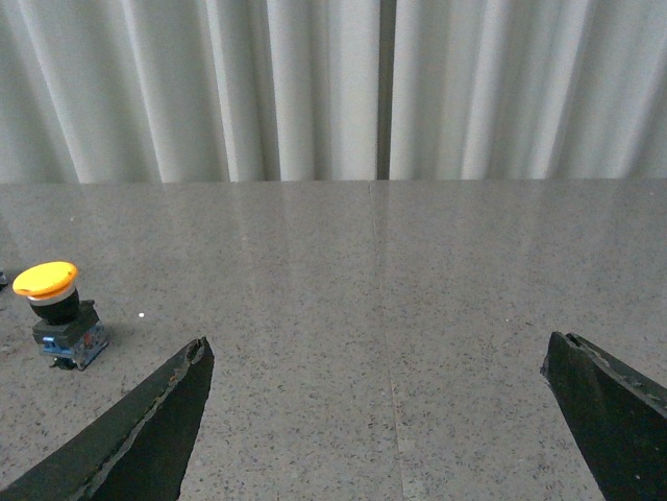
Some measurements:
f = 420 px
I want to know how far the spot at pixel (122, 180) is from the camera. 72.6 cm
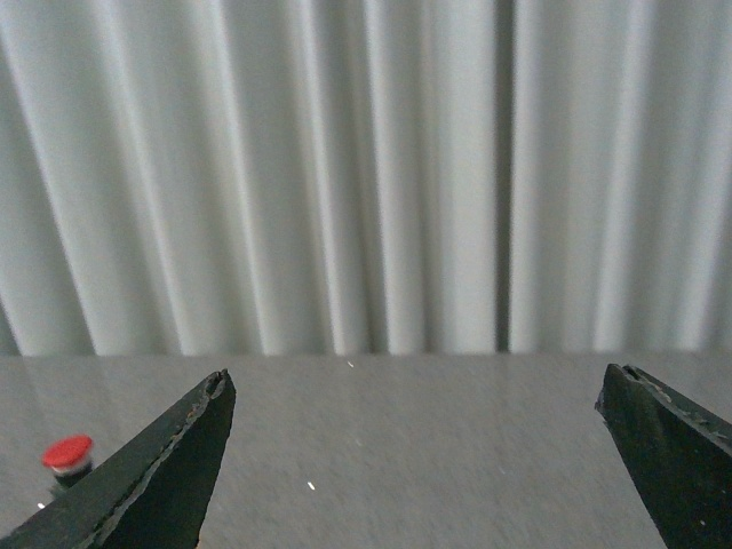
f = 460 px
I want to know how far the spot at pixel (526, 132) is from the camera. 57.0 cm
